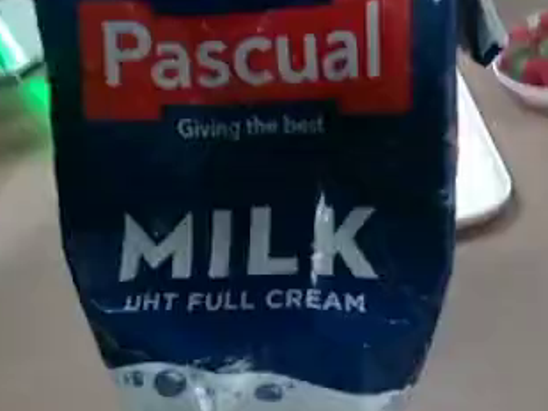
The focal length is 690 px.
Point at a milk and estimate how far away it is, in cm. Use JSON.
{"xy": [261, 195], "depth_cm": 9.7}
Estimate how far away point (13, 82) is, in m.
1.070
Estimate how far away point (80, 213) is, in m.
0.099
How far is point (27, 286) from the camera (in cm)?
61.3
